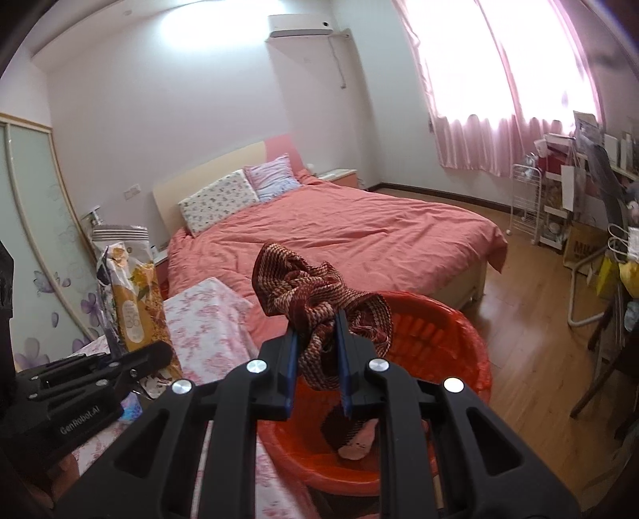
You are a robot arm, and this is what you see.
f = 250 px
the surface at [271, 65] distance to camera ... 2003 millimetres
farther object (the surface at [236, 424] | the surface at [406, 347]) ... the surface at [406, 347]
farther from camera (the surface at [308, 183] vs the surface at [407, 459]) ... the surface at [308, 183]
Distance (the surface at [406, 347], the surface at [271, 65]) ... 2868 millimetres
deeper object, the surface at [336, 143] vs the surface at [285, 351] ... the surface at [336, 143]
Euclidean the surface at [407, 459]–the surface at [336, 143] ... 3026 millimetres
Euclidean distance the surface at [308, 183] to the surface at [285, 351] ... 2262 millimetres
